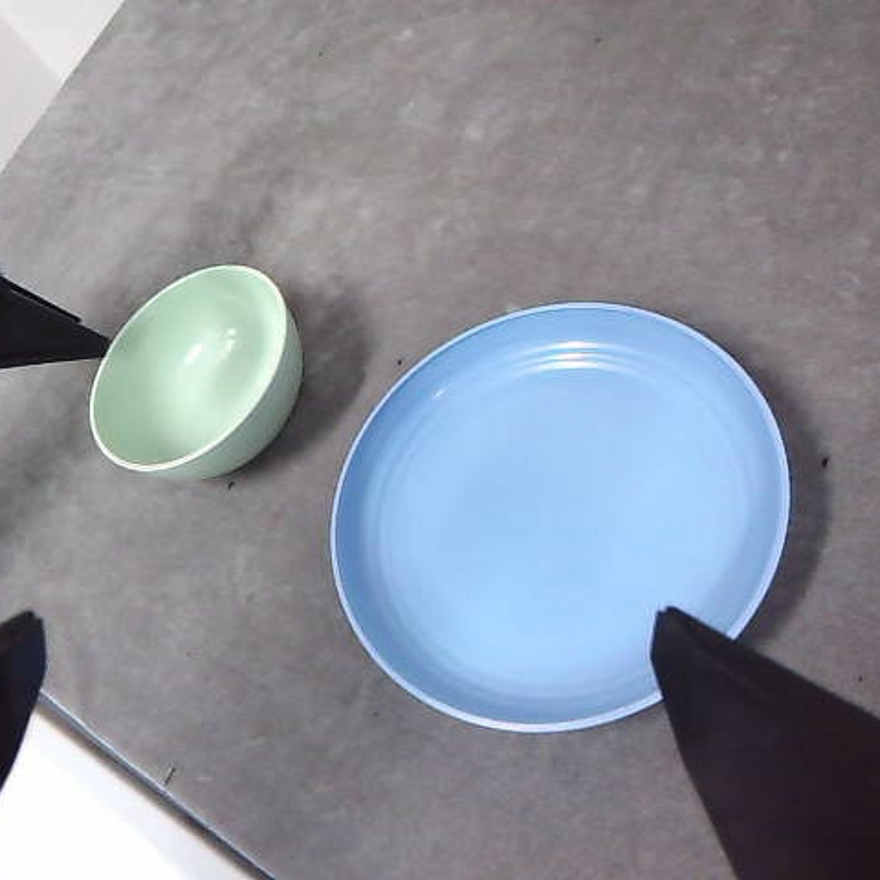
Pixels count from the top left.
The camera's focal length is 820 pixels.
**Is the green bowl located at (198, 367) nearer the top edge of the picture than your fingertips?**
Yep.

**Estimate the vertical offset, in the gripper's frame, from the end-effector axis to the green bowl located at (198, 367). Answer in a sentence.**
The up/down offset of the green bowl located at (198, 367) from the tool axis, in the end effector's frame, is 8.0 cm down.

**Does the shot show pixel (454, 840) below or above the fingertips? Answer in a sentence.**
In the shot, pixel (454, 840) is below the fingertips.

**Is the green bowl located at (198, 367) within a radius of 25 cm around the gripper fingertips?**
nope

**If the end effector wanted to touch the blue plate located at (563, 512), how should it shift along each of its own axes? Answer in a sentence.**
It's 9.6 cm right, 9.3 cm down and 22.9 cm forward.

